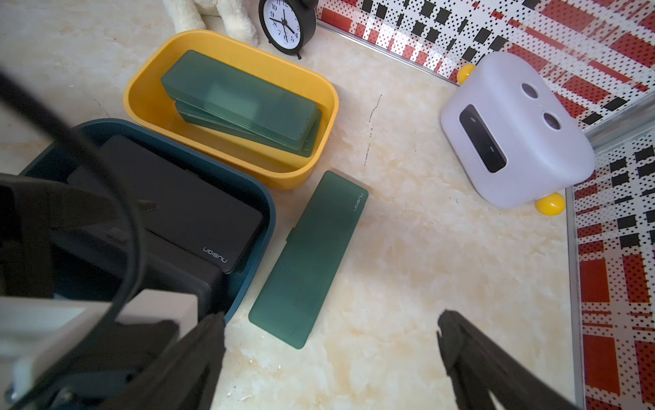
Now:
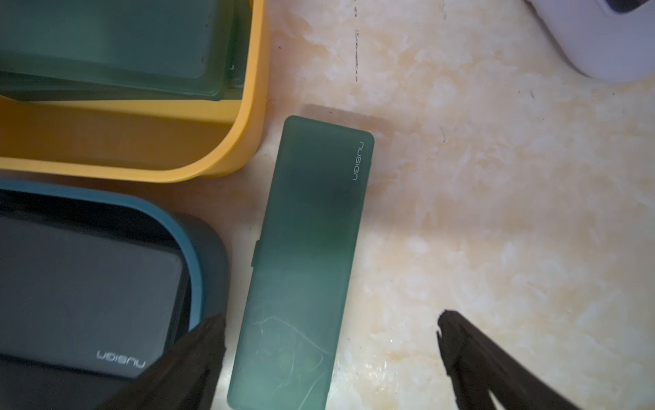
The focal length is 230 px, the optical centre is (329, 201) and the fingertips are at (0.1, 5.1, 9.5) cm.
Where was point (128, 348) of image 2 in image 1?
[219, 251]
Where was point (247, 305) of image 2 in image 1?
[276, 262]
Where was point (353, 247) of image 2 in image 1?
[343, 252]
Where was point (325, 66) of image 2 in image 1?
[349, 154]
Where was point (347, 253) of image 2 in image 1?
[339, 253]
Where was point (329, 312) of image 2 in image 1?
[322, 282]
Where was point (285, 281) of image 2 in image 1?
[302, 255]
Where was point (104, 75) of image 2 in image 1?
[251, 126]
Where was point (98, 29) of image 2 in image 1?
[258, 108]
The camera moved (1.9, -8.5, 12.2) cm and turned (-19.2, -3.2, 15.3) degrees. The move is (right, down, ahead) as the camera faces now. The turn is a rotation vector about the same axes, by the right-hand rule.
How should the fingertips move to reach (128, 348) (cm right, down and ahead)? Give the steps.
In image 1: (219, 251)
Lens distortion: small
Without the rotation = (219, 251) rotated by (19.2, 3.2, -15.3) degrees = (244, 198)
Shift in y = 198 − 348 = -150 px
Pixels from centre = 198 − 201 = -3 px
Depth = (focal length × move down − pixels from centre × move ahead) / shift = (230 × (-8.5) − (-3) × 12.2) / (-150) = (-1955 − (-36.6)) / (-150) = -1918.4 / (-150) = 12.8 cm
Right of the camera ≈ -11.2 cm
Down from the camera ≈ 7.6 cm
From the fingertips = (right, down, depth) − fingertips = (-11.2, 7.6, 12.8) − (0.1, 5.1, 9.5) = (-11.3, 2.5, 3.3) cm
Between the fingers? no
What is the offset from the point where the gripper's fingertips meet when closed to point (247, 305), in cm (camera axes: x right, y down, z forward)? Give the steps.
In image 1: (276, 262)
Lens distortion: small
Without the rotation = (276, 262) rotated by (19.2, 3.2, -15.3) degrees = (298, 194)
Shift in y = 194 − 305 = -111 px
Pixels from centre = 194 − 201 = -7 px
Depth = (focal length × move down − pixels from centre × move ahead) / shift = (230 × (-8.5) − (-7) × 12.2) / (-111) = (-1955 − (-85.4)) / (-111) = -1869.6 / (-111) = 16.8 cm
Right of the camera ≈ -6.0 cm
Down from the camera ≈ 7.1 cm
From the fingertips = (right, down, depth) − fingertips = (-6.0, 7.1, 16.8) − (0.1, 5.1, 9.5) = (-6.1, 2.0, 7.3) cm
Between the fingers? no
